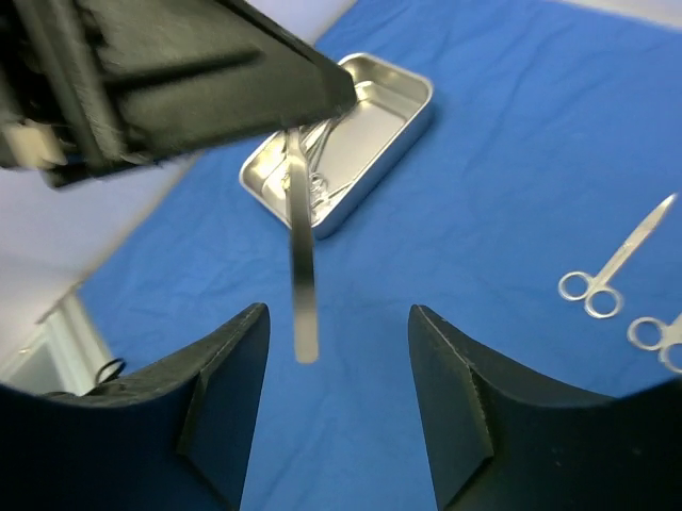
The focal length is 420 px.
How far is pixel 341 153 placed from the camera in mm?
552

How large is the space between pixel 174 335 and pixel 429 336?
0.49 meters

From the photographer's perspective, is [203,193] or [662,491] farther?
[203,193]

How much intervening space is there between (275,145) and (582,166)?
0.37 metres

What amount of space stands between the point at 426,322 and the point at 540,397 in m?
0.06

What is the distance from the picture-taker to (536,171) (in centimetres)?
44.1

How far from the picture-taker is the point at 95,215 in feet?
2.04

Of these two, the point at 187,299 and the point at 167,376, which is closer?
the point at 167,376

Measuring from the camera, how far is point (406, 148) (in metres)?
0.51

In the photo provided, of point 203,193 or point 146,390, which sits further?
point 203,193

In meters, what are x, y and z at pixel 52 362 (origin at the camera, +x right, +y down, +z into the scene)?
(-0.415, 0.158, 0.602)

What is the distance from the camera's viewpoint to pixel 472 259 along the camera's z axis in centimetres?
43.0

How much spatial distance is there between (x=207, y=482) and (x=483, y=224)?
1.332 feet

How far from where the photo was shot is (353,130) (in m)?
0.56

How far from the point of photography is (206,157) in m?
0.66

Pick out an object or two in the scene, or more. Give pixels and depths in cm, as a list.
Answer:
- steel tray (410, 96): 52.9 cm

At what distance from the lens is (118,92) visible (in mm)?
113

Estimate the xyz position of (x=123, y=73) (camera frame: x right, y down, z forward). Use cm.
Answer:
(-5.9, -4.9, 11.3)
